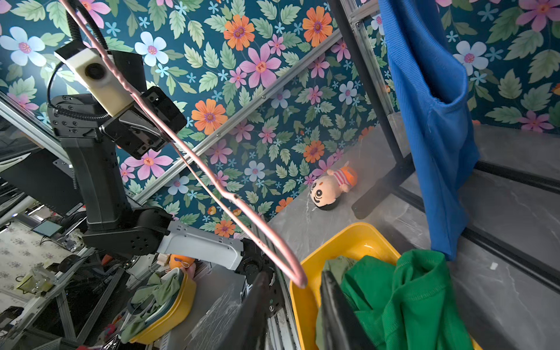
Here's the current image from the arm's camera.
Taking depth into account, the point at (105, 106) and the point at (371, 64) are thirty-three inches apart.
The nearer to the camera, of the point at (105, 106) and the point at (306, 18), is the point at (105, 106).
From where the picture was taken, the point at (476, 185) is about eighteen inches away.
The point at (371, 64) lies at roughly thirty-one inches from the camera.
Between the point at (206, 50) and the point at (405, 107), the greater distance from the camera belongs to the point at (206, 50).
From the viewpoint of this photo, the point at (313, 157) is thirty-five inches away.
